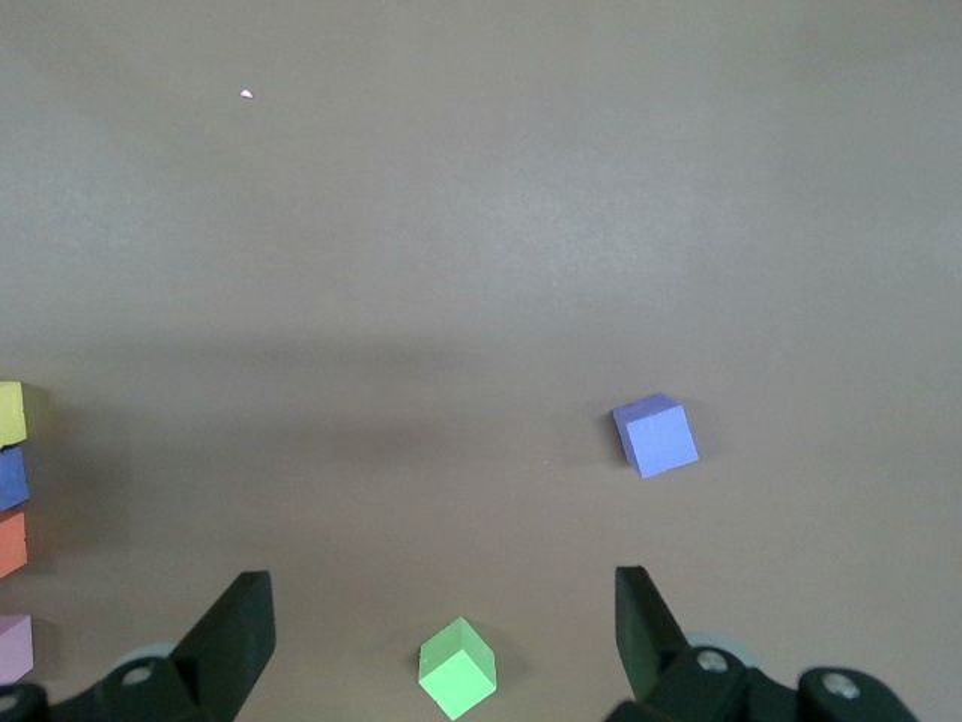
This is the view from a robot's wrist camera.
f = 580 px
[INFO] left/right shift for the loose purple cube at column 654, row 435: 0.18 m right
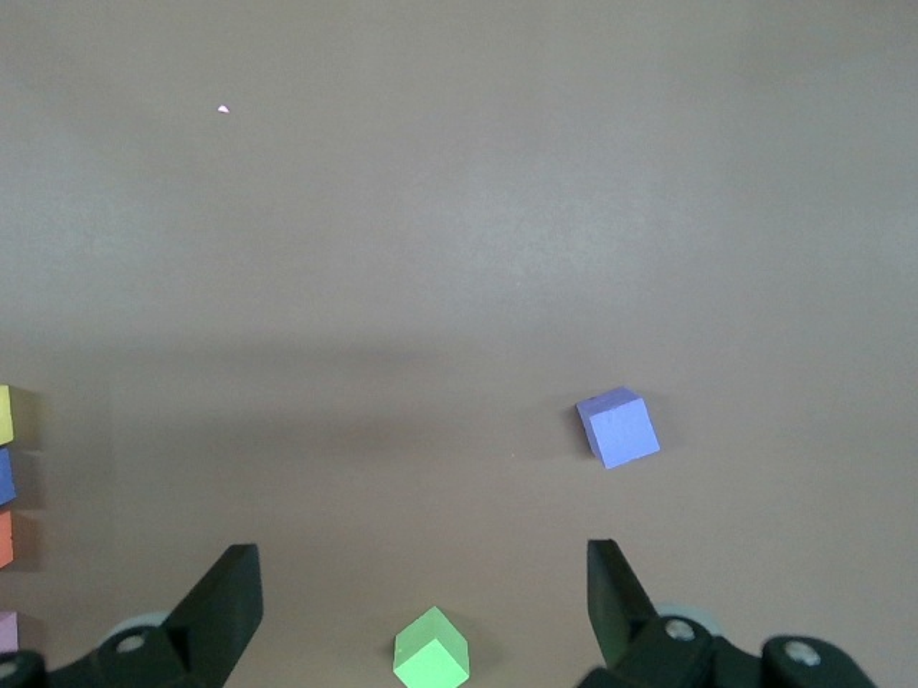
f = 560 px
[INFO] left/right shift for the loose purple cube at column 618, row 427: 0.17 m right
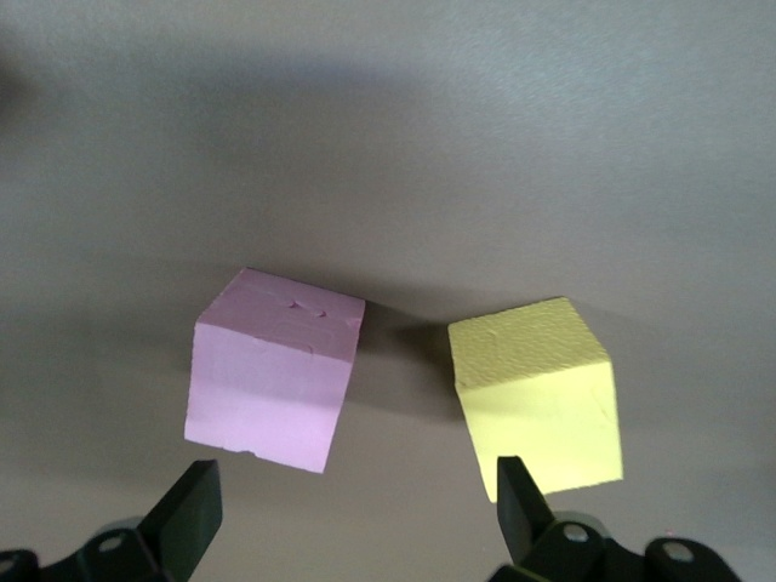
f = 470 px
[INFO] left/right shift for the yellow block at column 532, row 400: 0.07 m right
